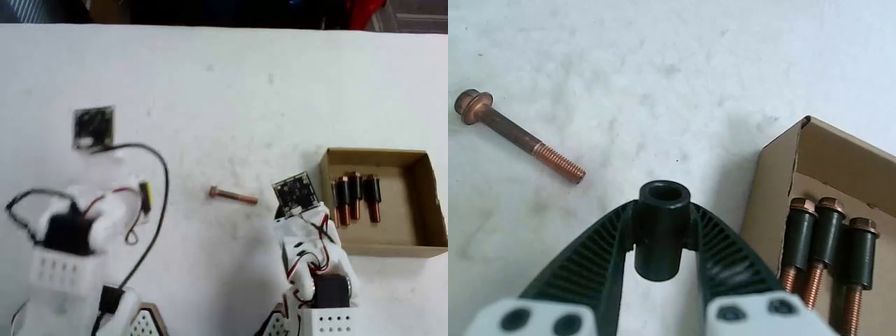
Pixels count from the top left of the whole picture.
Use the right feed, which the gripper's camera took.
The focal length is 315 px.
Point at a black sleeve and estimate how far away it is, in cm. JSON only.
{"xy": [660, 245], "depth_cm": 12.5}
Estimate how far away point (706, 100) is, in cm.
23.8
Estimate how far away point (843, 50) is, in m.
0.315
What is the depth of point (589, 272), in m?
0.092
